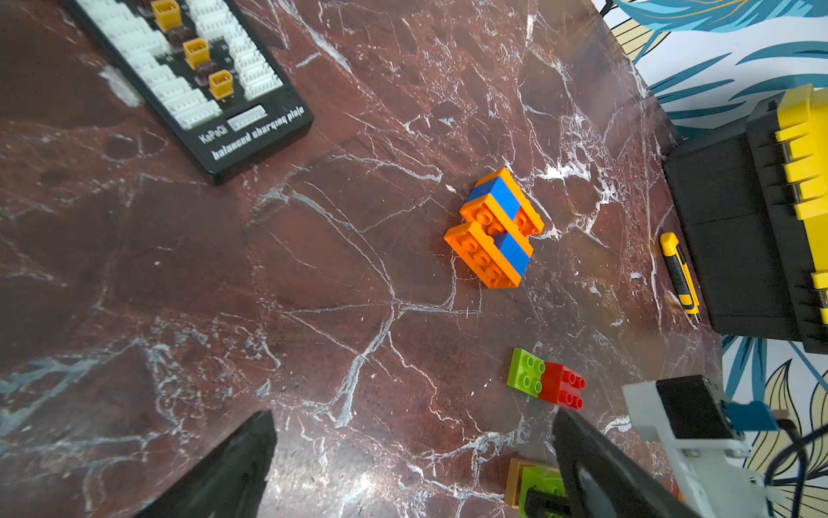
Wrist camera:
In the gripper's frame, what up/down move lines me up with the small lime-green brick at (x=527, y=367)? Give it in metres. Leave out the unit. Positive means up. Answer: -0.110
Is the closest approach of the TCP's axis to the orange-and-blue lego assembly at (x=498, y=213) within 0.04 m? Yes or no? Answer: No
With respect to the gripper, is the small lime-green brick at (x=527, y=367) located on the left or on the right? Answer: right
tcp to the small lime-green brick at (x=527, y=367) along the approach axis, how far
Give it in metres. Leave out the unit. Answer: 0.126
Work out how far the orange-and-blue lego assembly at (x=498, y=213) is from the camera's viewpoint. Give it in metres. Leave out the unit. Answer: 0.230
